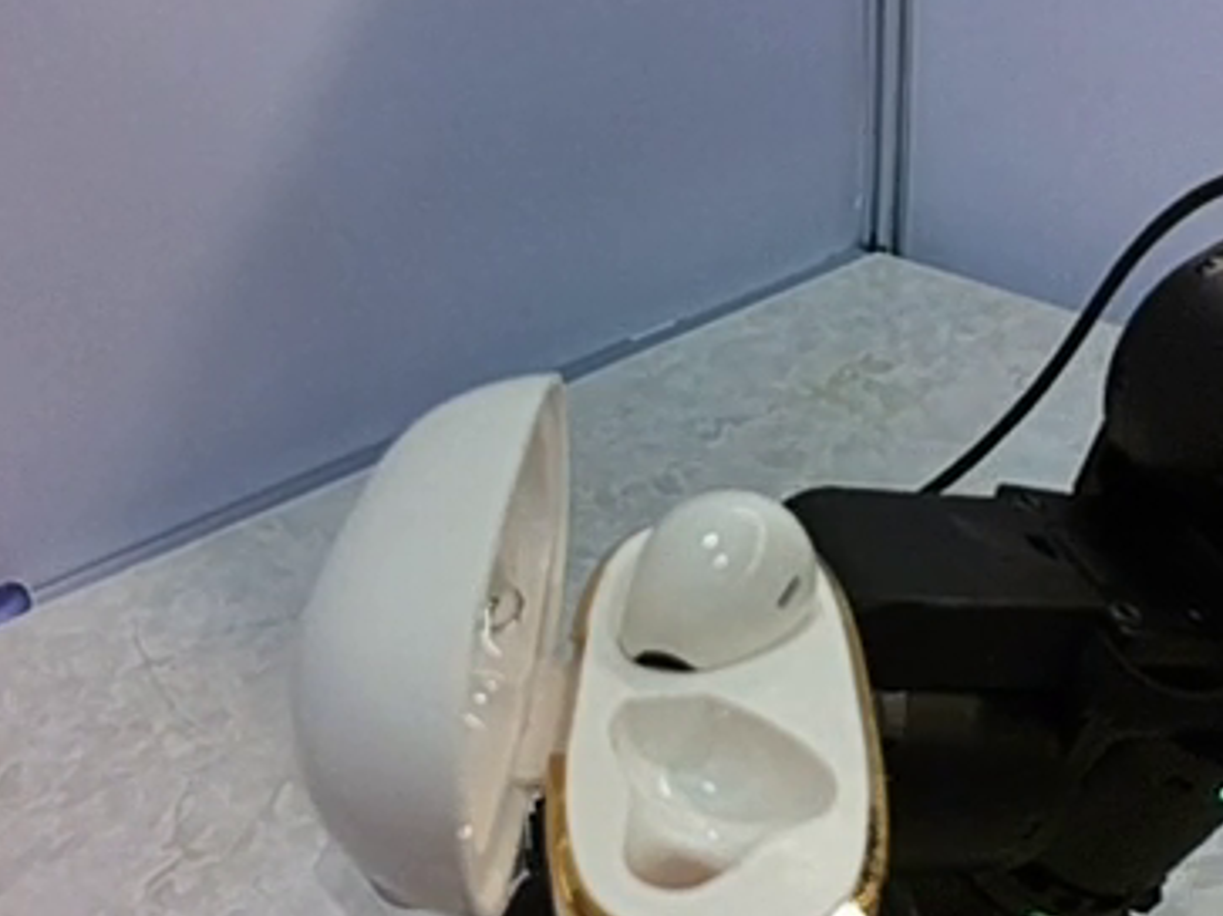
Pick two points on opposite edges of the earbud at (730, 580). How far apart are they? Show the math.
True size ≈ 1.4 cm
Endpoints: (635, 580), (817, 580)
Size in pixels = 817 − 635 = 182 px
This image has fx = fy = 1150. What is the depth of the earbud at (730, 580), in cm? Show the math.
Depth = focal length × true size / size in pixels = 1150 × 1.4 / 182 = 8.8 cm
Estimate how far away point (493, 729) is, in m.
0.07
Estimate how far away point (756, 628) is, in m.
0.09
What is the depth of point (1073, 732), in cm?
18.6
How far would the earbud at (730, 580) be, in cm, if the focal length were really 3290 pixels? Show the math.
Depth = focal length × true size / size in pixels = 3290 × 1.4 / 182 = 25.3 cm
